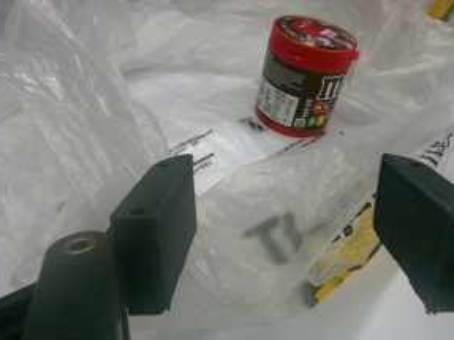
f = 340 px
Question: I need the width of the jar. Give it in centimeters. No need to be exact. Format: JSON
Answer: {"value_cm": 6}

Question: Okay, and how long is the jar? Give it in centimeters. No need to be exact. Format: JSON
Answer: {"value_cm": 9}

